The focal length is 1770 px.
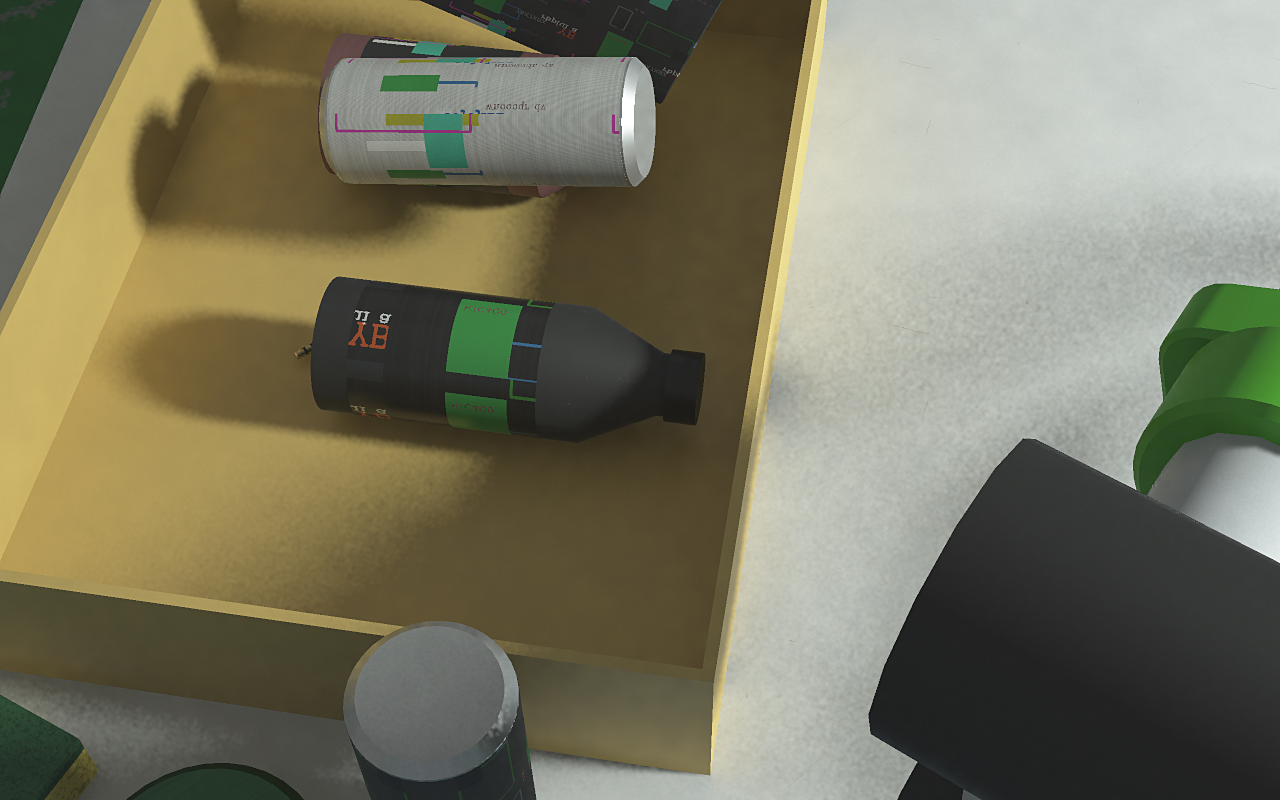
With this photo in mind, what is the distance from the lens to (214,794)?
2.023 ft

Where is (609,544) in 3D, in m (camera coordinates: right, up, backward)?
(-0.012, -0.058, -0.711)

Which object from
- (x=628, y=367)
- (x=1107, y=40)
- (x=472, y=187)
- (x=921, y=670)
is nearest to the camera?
(x=921, y=670)

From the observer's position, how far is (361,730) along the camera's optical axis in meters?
0.523

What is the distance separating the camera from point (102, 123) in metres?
0.755

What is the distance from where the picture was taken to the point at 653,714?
0.622 metres

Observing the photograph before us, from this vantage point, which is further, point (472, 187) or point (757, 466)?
point (472, 187)

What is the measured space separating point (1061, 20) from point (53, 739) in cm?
58.7

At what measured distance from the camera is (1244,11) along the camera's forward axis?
0.894m

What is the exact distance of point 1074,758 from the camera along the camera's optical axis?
0.326m

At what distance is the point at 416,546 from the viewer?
2.337 ft

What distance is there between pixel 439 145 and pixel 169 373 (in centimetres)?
15.9

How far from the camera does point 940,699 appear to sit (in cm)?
33.6

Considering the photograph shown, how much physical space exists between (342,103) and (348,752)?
0.865 ft

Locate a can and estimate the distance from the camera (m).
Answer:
[489,121], 0.717 m

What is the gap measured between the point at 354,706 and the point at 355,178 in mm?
291

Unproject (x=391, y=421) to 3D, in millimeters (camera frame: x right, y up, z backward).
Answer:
(-105, -9, -749)

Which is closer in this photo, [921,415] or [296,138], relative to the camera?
[921,415]
